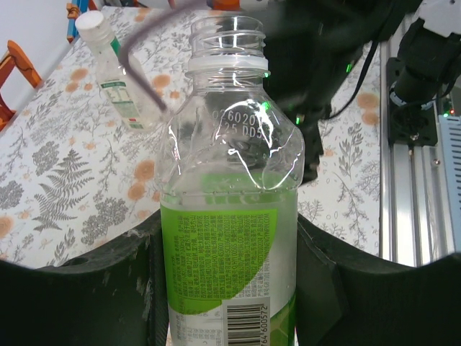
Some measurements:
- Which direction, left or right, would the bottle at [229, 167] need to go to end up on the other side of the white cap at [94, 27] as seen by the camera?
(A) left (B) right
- (A) left
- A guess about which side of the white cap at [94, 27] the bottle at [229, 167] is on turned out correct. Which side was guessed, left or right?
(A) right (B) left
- (A) right
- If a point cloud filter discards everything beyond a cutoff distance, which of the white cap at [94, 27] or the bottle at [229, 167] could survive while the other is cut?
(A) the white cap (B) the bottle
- (B) the bottle
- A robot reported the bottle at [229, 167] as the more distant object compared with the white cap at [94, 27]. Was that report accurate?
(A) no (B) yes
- (A) no
